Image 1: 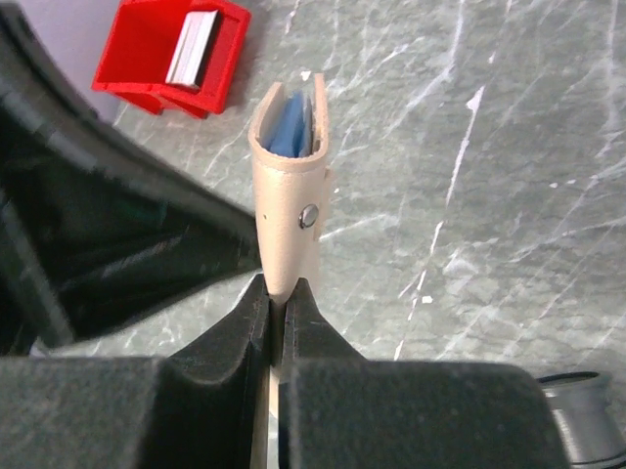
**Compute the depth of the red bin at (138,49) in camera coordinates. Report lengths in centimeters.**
53.0

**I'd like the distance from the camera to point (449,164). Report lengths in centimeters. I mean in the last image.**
34.5

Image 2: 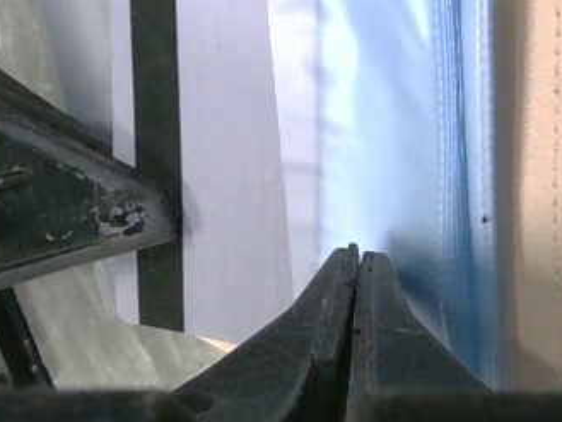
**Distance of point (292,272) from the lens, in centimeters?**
16.6

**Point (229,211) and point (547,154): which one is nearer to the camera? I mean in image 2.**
point (547,154)

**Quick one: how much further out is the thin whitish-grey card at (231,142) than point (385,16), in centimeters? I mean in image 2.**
4.2

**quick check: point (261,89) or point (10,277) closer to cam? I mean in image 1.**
point (10,277)

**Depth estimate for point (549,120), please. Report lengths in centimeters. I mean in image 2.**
11.3

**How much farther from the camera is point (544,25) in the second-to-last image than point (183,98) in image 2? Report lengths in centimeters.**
15.6

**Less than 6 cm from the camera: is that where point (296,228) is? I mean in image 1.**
No.

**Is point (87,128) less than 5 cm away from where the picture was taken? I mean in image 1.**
No.

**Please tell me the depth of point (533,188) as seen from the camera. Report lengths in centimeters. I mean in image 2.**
11.7

